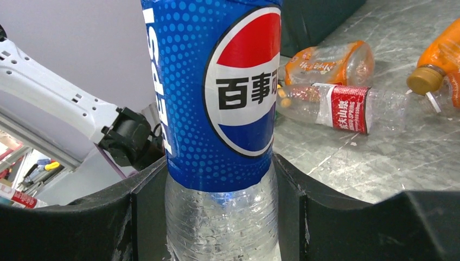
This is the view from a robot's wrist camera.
Prompt: Should a rope on the cap @ 423,81 be pulled leftwards to centre it in the frame? Return JSON.
Response: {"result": "yes"}

Prompt: If the arm reached for the image centre instead of the cap @ 423,81, which way would it need to shift to reach the cap @ 423,81, left or right? Return JSON.
Response: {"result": "right"}

Prompt: Would the Pepsi bottle @ 215,37 lead if the Pepsi bottle @ 215,37 and the cap @ 423,81 got reeled in toward the camera together? Return JSON.
Response: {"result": "yes"}

